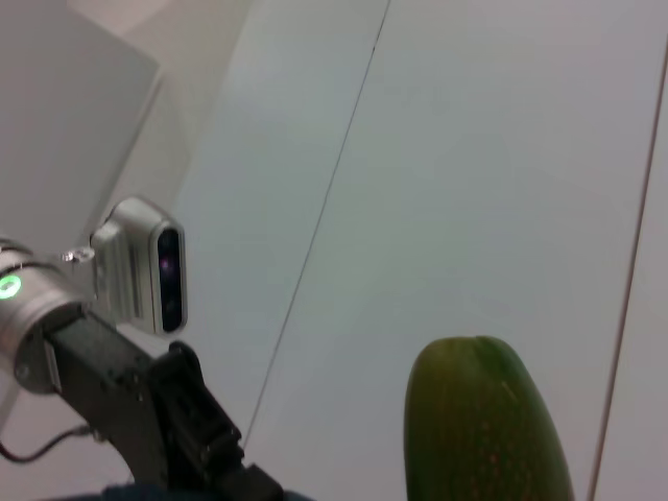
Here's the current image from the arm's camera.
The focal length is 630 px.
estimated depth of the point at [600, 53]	55.8 centimeters
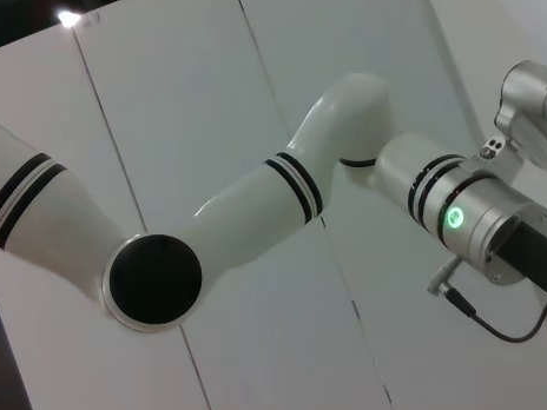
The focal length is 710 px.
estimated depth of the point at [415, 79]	138.6 centimeters
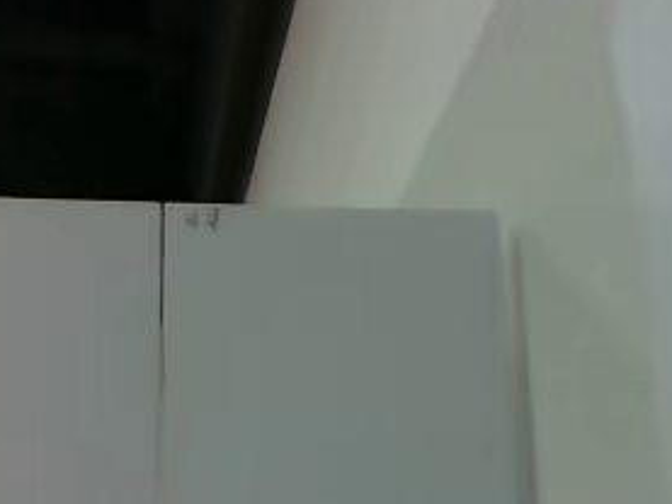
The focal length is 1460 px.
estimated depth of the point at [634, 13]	116.4 centimeters
